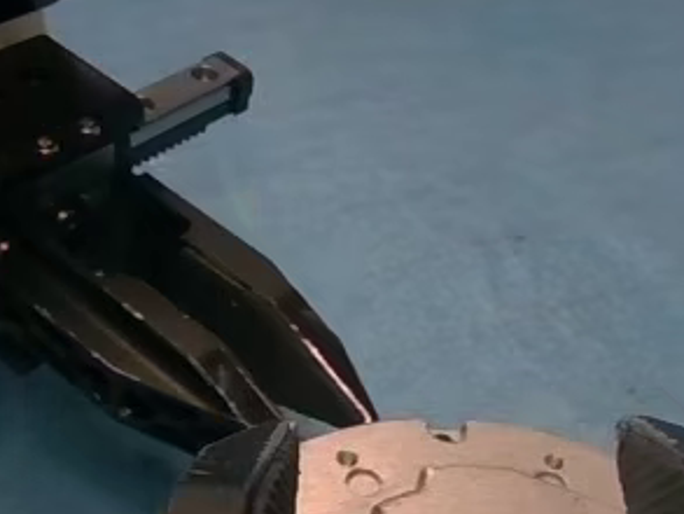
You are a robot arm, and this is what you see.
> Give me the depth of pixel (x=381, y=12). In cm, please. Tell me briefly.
The camera sees pixel (x=381, y=12) at a depth of 42.3 cm.
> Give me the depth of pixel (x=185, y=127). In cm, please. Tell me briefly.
The camera sees pixel (x=185, y=127) at a depth of 20.6 cm.
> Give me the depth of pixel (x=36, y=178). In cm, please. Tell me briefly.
The camera sees pixel (x=36, y=178) at a depth of 16.8 cm.
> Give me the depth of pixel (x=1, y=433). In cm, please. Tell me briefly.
The camera sees pixel (x=1, y=433) at a depth of 20.6 cm.
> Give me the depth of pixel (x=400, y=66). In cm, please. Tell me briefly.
The camera sees pixel (x=400, y=66) at a depth of 37.1 cm.
